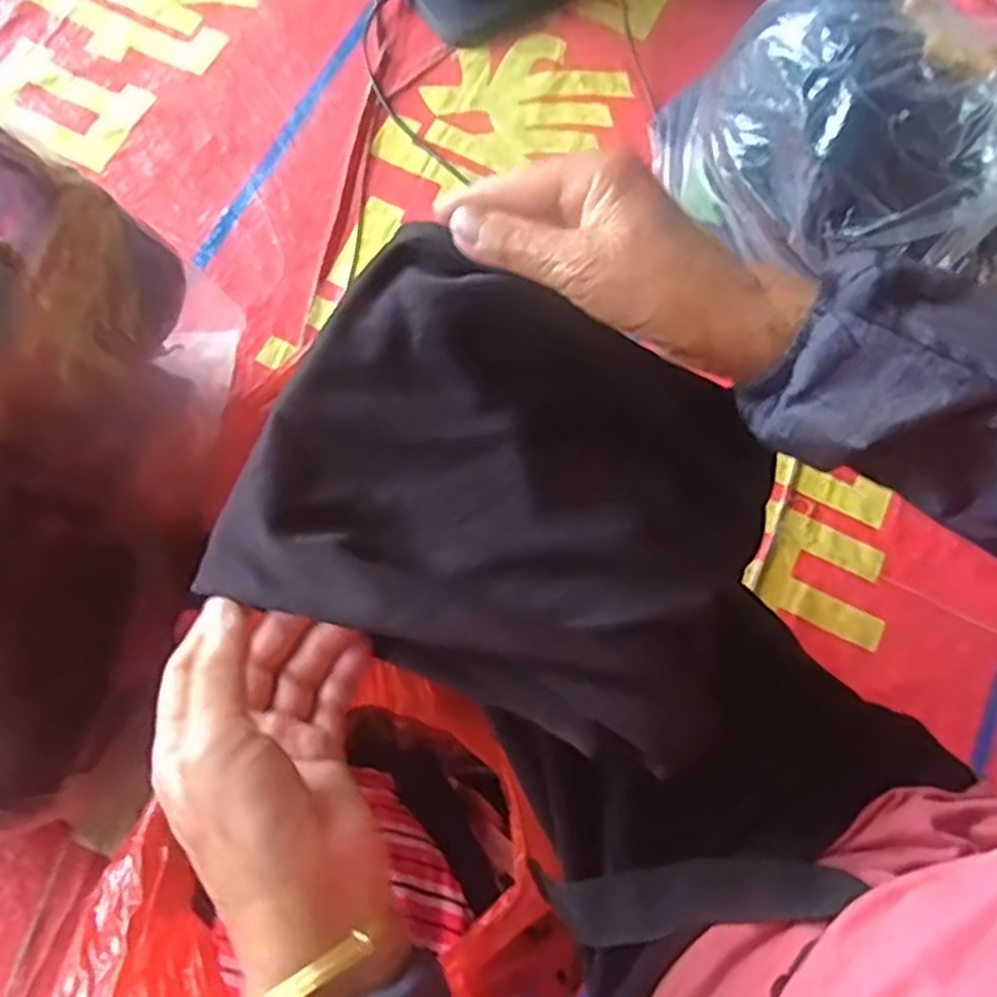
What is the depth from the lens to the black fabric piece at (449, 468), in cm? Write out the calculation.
Edges: (217, 520), (723, 729)
Actual size parallel to the image plane ~ 24.1 cm
Size in pixels = sqrt((723 - 217)**2 + (729 - 520)**2) = 547 px
Focal length ~ 790 px
Distance from the camera = focal length * actual size / size in pixels = 790 * 24.1 / 547 = 34.8 cm
